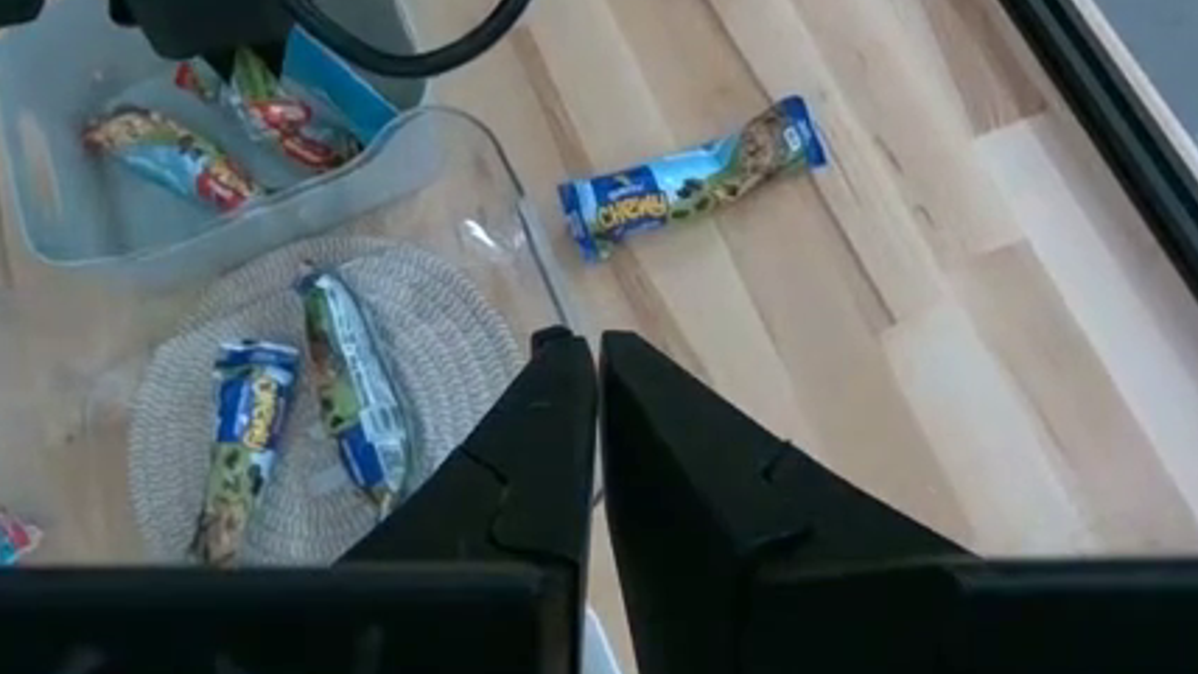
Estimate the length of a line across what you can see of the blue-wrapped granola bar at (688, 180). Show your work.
Real size ~ 13.0 cm
Edge pixels: (568, 227), (819, 130)
Size in pixels = sqrt((819 - 568)**2 + (227 - 130)**2) = 269 px
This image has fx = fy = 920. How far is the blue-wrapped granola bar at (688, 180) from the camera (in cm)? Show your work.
Depth = focal length * real size / size in pixels = 920 * 13.0 / 269 = 44.5 cm
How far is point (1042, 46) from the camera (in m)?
0.452
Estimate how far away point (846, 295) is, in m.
0.431
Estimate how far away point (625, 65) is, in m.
0.482
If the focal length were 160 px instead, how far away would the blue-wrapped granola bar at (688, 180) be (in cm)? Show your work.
Depth = focal length * real size / size in pixels = 160 * 13.0 / 269 = 7.7 cm
